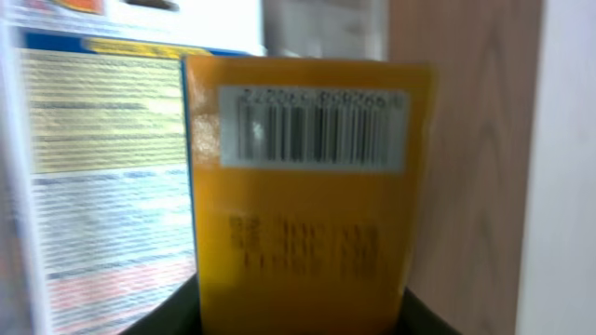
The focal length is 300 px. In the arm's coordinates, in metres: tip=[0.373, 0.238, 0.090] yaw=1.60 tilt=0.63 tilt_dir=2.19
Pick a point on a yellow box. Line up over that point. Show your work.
Yellow box: at (307, 128)
Where the gripper would land: (211, 212)
Offset right in the picture ≈ -0.018 m (as if seen from straight overhead; perspective puts the point's pixel right of the landing spot)
Offset up in the picture ≈ 0.046 m
Picture right, in the arm's axes = (cos(yaw), sin(yaw)) = (cos(1.60), sin(1.60)) = (-0.029, 1.000)
Picture up, in the arm's axes = (-sin(yaw), cos(yaw)) = (-1.000, -0.029)
Move = offset right × picture right + offset up × picture up = -0.018 × (-0.029, 1.000) + 0.046 × (-1.000, -0.029) = (-0.045, -0.019) m
Goal = tip + move = (0.373, 0.238) + (-0.045, -0.019) = (0.328, 0.219) m
Distance to move = √((-0.045)² + (-0.019)²) = 0.049 m
Lined up already (within 0.02 m)? 0.049 ≥ 0.02, so no
